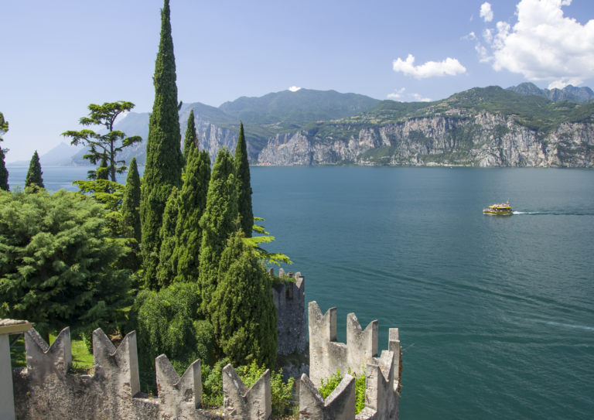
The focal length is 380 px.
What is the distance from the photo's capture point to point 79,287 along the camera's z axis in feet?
46.8

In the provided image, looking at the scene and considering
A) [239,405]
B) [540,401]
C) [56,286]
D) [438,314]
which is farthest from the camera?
[438,314]

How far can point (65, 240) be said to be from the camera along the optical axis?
13.1m

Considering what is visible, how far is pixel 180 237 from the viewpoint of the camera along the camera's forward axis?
17.5 m

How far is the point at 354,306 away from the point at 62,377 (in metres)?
25.5

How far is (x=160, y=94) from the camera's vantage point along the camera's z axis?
21.7 m

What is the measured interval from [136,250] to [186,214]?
24.1 feet

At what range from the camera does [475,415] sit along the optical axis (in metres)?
20.2

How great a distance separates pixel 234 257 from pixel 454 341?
2063 centimetres

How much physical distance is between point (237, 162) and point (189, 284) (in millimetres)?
13411

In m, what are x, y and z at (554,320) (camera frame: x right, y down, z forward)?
(20.58, 8.82, 30.14)

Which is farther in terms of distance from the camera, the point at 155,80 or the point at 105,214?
the point at 155,80

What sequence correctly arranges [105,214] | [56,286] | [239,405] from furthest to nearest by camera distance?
[105,214] > [56,286] > [239,405]

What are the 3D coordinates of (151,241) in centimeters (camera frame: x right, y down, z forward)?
(-769, 167, 1994)

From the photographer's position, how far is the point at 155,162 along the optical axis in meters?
20.9

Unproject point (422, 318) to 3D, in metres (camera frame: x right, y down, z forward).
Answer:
(10.20, 8.79, 30.67)

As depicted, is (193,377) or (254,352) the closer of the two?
(193,377)

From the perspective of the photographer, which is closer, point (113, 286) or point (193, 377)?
point (193, 377)

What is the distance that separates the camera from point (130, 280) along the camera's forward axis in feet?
51.1

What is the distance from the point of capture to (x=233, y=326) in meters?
13.9

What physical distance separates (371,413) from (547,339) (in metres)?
25.3

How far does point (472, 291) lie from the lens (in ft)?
119

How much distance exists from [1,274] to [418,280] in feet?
114
